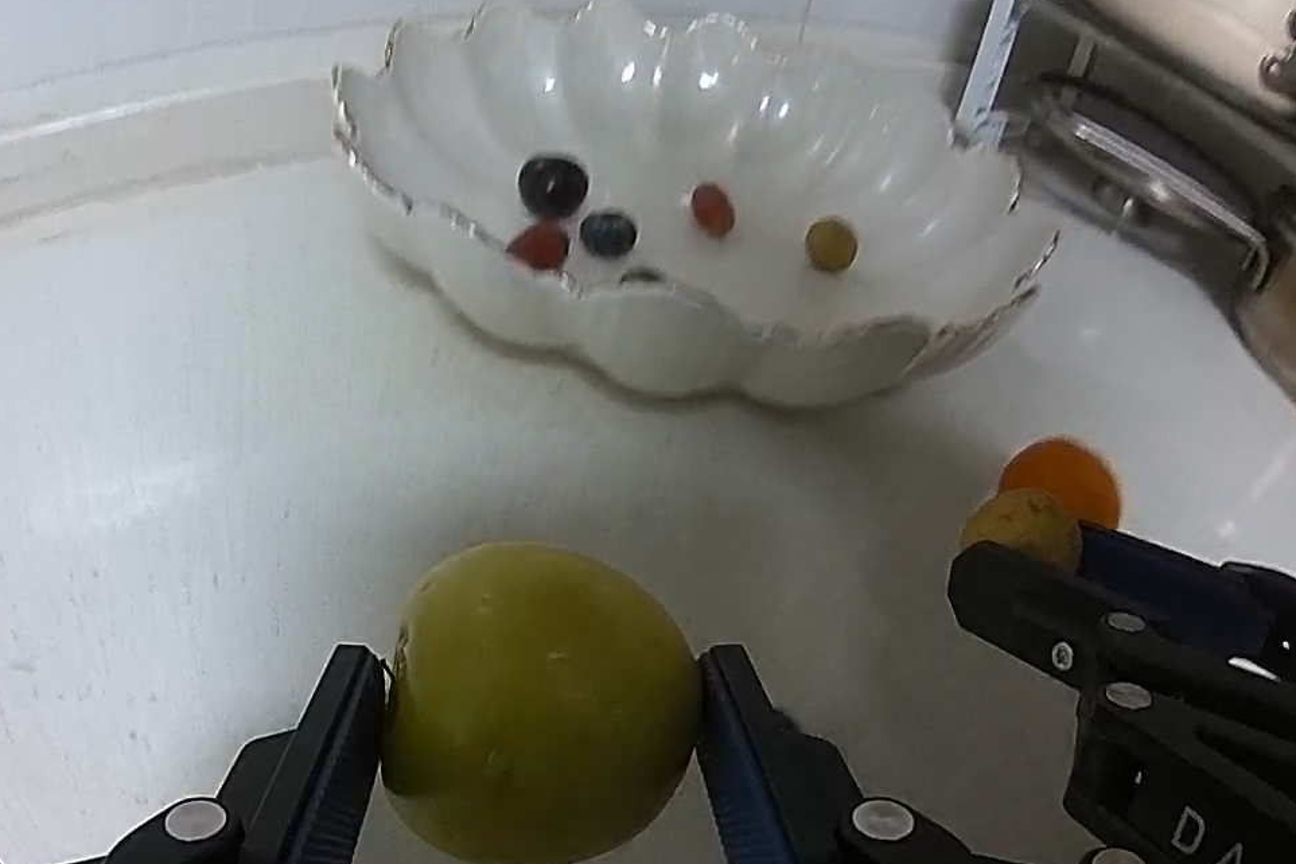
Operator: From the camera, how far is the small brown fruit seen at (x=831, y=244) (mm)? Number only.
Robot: 324
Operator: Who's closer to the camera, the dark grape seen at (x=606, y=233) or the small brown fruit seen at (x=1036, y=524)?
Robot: small brown fruit
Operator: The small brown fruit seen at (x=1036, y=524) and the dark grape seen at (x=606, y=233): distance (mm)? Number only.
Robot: 209
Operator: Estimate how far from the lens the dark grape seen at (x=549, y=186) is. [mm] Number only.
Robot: 326
